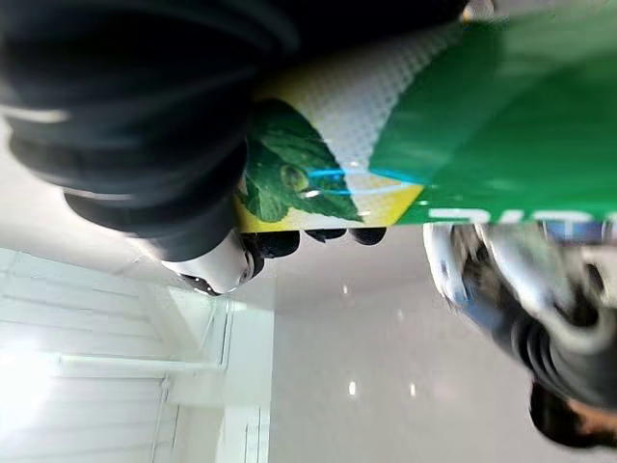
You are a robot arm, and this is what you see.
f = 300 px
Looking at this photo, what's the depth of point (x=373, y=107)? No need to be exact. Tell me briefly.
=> Roughly 3 in from the viewpoint.
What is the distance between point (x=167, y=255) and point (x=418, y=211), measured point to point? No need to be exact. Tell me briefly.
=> About 3 in.
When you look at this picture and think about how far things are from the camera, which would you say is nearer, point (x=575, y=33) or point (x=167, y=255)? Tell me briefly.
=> It's point (x=575, y=33).
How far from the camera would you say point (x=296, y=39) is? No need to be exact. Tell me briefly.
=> It's roughly 3 in from the lens.
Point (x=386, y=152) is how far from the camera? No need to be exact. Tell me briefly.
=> Point (x=386, y=152) sits about 3 in away.
